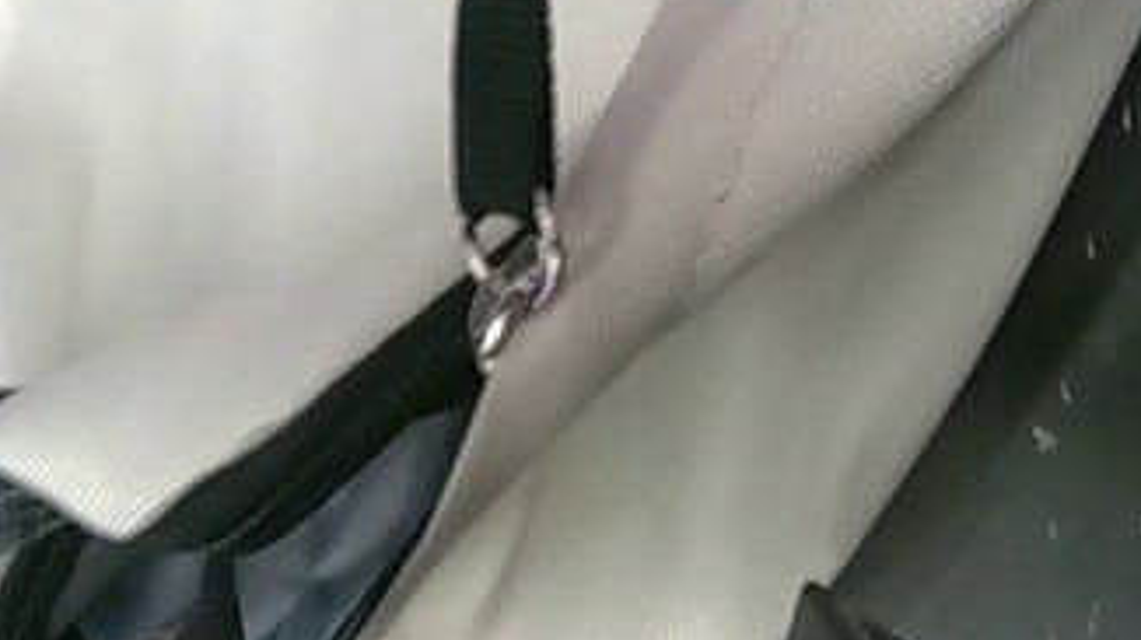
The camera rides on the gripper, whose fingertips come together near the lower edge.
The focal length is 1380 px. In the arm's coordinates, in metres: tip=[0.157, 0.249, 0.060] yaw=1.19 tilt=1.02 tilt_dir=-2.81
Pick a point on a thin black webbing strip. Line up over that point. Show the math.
Thin black webbing strip: at (505, 113)
Going straight down, the gripper lands at: (738, 563)
Offset right in the picture ≈ 0.011 m (measured parallel to the ground, though from here the point appears left of the landing spot)
Offset up in the picture ≈ 0.053 m
Picture right, in the arm's axes = (cos(yaw), sin(yaw)) = (cos(1.19), sin(1.19)) = (0.372, 0.928)
Picture up, in the arm's axes = (-sin(yaw), cos(yaw)) = (-0.928, 0.372)
Move = offset right × picture right + offset up × picture up = 0.011 × (0.372, 0.928) + 0.053 × (-0.928, 0.372) = (-0.045, 0.030) m
Goal = tip + move = (0.157, 0.249) + (-0.045, 0.030) = (0.112, 0.279) m
Length of the move = √((-0.045)² + 0.030²) = 0.054 m
Lined up to begin with (within 0.02 m)? 0.054 ≥ 0.02, so no
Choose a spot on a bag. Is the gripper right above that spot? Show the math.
Bag: at (523, 372)
Going straight down, the gripper lands at: (738, 563)
Offset right in the picture ≈ 0.010 m (measured parallel to the ground, though from here the point appears left of the landing spot)
Offset up in the picture ≈ 0.029 m
Picture right, in the arm's axes = (cos(yaw), sin(yaw)) = (cos(1.19), sin(1.19)) = (0.372, 0.928)
Picture up, in the arm's axes = (-sin(yaw), cos(yaw)) = (-0.928, 0.372)
Move = offset right × picture right + offset up × picture up = 0.010 × (0.372, 0.928) + 0.029 × (-0.928, 0.372) = (-0.023, 0.020) m
Goal = tip + move = (0.157, 0.249) + (-0.023, 0.020) = (0.134, 0.269) m
Length of the move = √((-0.023)² + 0.020²) = 0.030 m
Lined up (within 0.02 m)? 0.030 ≥ 0.02, so no
